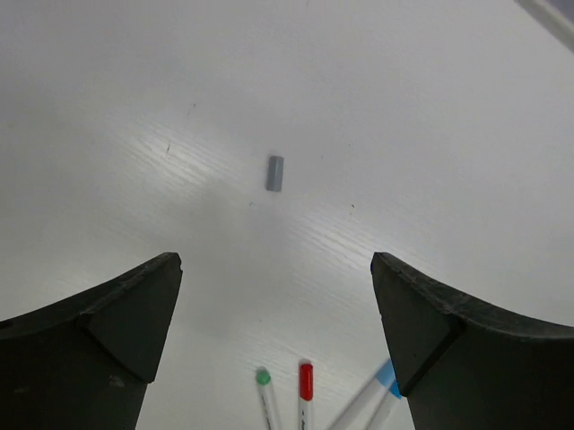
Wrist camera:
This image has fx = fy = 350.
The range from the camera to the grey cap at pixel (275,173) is 0.306 m.
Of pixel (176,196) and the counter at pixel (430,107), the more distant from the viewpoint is the counter at pixel (430,107).
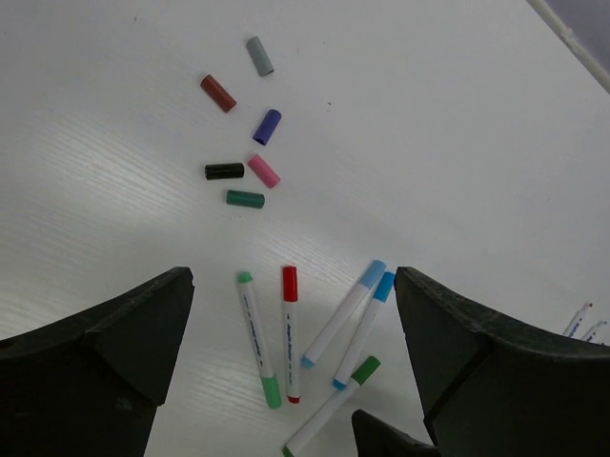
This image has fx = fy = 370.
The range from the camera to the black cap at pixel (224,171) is 0.302 m.
